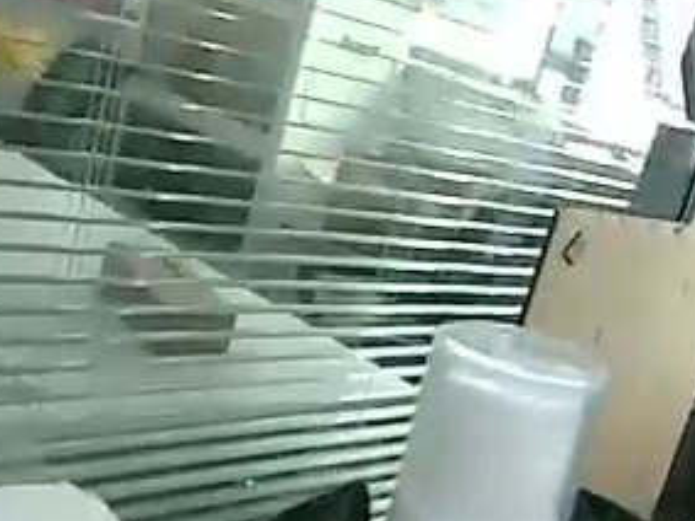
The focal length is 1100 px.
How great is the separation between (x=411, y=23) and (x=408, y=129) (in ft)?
0.295

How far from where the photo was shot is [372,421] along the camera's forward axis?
41.36 inches

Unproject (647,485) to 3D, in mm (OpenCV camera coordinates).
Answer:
(410, 308, 1470)

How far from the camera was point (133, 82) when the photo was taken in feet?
2.502

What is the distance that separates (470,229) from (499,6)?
208 mm

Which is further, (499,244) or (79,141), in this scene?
(499,244)

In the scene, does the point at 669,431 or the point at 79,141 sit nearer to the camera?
the point at 79,141

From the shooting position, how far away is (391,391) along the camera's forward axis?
3.454ft

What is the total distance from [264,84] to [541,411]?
0.729 m

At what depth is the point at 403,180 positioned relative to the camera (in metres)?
0.968

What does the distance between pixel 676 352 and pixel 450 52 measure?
0.611 m

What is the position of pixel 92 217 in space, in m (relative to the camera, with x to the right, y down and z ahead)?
(-0.169, -0.028, 0.780)

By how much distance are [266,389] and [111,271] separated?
0.654 feet

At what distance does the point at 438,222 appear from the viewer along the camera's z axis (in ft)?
3.342

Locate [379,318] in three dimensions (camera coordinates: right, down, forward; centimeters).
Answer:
(2.9, 5.2, 100.9)

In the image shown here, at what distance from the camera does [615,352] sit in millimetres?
1250

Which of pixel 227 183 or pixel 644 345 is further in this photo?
pixel 644 345

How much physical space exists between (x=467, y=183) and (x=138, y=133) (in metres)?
0.349

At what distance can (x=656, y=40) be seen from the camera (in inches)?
45.04

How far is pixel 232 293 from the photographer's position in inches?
34.93

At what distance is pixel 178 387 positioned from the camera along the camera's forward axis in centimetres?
88.9
